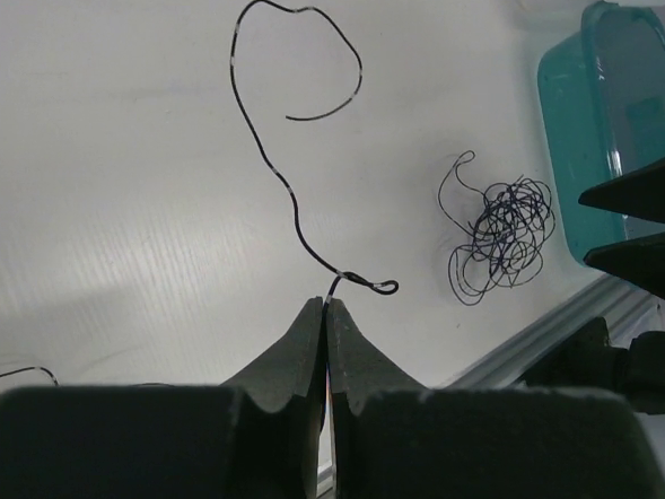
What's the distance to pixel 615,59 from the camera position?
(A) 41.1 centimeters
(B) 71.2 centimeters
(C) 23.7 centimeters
(B)
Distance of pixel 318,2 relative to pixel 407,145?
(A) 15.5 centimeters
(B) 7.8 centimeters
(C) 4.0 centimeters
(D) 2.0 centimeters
(A)
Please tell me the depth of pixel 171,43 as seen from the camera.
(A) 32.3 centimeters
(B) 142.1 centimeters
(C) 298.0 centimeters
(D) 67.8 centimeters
(A)
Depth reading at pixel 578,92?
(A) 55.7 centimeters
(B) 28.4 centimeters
(A)
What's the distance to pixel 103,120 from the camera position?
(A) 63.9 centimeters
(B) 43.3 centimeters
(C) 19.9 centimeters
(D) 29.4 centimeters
(D)
